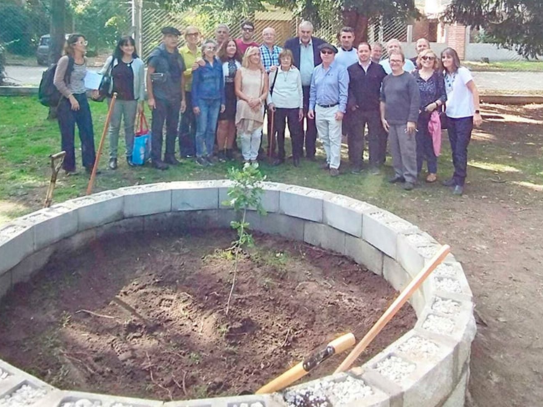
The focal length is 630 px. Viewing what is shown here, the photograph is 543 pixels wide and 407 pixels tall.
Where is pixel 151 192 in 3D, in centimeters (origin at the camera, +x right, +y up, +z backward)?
(-94, 8, -489)

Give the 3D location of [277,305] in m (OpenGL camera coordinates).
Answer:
(0.04, -0.64, -3.91)

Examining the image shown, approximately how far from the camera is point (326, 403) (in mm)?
2370

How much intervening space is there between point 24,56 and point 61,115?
15880mm

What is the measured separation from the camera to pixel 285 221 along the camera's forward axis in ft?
16.3

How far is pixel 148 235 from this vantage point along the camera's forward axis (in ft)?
16.1

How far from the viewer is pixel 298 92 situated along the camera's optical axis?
299 inches

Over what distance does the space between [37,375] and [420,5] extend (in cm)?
2000

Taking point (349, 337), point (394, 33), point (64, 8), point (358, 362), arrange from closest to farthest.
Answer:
1. point (349, 337)
2. point (358, 362)
3. point (64, 8)
4. point (394, 33)

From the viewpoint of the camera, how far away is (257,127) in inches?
303

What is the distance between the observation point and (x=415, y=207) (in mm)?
6558

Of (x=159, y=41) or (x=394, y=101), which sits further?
(x=159, y=41)

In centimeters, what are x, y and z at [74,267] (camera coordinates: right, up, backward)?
(-137, -45, -434)

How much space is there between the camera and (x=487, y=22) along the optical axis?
1092 cm

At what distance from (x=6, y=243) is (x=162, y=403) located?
198 centimetres

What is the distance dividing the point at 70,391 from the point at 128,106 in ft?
17.0

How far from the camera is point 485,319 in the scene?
4.20m

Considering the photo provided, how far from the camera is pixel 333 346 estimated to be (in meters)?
2.43

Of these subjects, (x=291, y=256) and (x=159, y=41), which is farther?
(x=159, y=41)

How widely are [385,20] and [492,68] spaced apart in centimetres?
1644

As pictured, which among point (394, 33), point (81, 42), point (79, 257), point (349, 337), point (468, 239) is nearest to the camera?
point (349, 337)

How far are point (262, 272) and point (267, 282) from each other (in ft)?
0.54

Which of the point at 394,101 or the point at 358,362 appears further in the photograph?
the point at 394,101
